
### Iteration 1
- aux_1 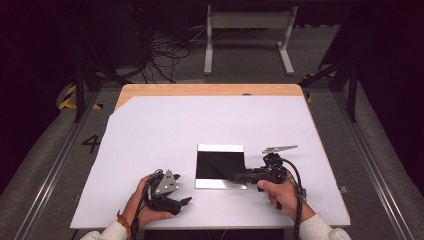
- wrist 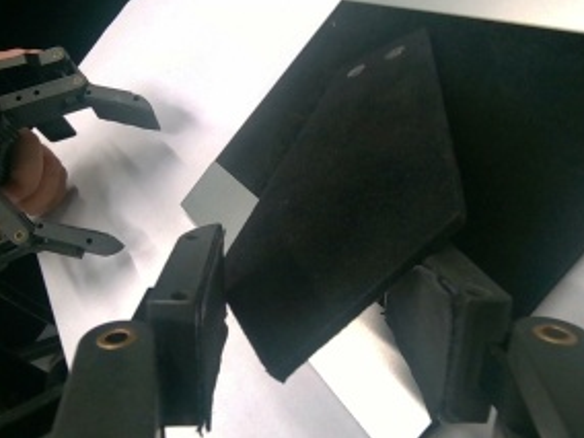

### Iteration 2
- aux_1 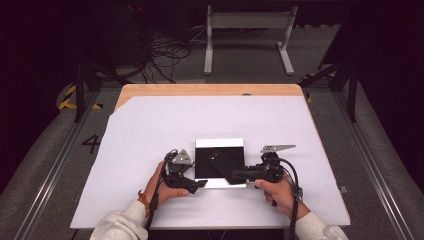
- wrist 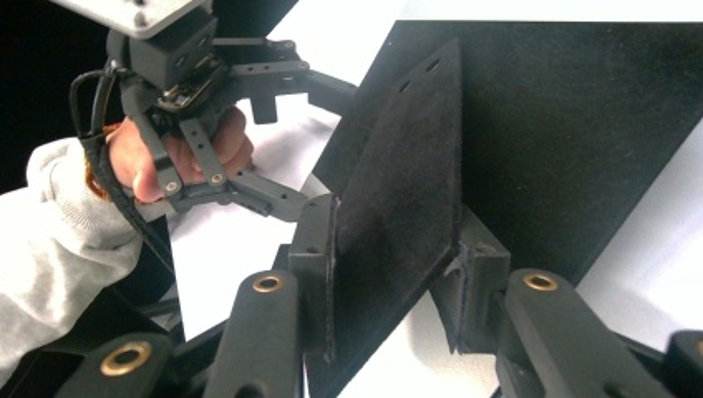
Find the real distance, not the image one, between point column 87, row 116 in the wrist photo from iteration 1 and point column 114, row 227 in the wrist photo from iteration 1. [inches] ~6.5 inches
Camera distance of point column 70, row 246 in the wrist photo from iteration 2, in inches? ~10.3 inches
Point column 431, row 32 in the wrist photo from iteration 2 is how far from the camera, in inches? ~7.4 inches
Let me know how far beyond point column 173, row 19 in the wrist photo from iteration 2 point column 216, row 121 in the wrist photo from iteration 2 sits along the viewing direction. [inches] ~1.7 inches
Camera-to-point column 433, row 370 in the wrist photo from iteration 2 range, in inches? ~5.2 inches
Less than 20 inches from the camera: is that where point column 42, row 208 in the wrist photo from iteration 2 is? yes
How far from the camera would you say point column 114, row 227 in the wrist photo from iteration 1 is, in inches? ~10.4 inches
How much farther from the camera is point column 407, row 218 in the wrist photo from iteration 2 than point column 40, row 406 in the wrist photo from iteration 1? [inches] 1.1 inches
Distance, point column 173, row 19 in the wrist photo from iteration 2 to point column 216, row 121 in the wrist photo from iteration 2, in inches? ~2.4 inches
